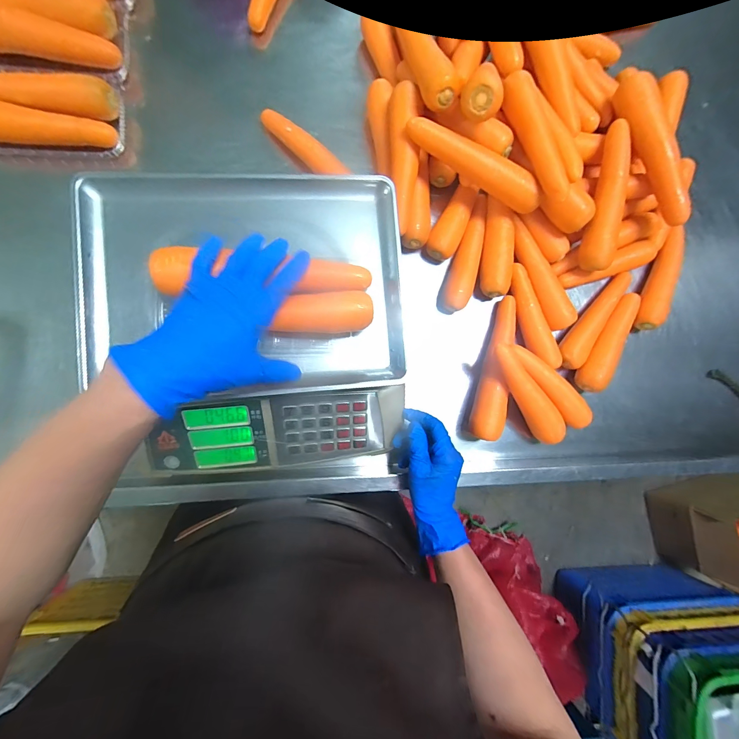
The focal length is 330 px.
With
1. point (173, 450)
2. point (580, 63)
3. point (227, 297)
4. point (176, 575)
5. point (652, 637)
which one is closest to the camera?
point (227, 297)

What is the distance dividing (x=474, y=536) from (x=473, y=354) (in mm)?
992

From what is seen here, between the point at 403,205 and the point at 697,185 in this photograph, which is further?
the point at 697,185

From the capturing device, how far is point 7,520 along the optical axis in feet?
0.668

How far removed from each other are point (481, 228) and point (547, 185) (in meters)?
0.098

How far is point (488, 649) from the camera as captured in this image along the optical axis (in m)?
0.324

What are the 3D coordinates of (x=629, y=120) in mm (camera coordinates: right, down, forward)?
(399, -382, 506)

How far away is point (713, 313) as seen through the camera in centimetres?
59.5

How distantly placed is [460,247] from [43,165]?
0.622 meters

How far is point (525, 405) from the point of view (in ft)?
1.526

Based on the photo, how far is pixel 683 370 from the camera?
0.585m

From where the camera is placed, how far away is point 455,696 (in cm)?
18.5

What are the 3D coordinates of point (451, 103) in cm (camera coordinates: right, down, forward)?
(11.1, -36.0, 44.6)

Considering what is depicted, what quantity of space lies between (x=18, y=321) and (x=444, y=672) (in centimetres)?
63.4

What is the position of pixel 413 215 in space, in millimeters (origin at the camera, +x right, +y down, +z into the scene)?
(63, -222, 473)

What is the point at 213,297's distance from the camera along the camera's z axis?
0.269 metres

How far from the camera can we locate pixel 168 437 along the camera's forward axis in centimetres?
39.2

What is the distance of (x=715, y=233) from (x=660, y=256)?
0.598 feet

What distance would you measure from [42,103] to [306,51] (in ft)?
1.272

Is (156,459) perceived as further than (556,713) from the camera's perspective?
Yes

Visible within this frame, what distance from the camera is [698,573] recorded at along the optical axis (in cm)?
137.6

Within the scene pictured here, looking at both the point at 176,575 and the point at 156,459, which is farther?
the point at 156,459

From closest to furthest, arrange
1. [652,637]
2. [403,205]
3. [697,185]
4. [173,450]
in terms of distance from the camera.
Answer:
[173,450] < [403,205] < [697,185] < [652,637]
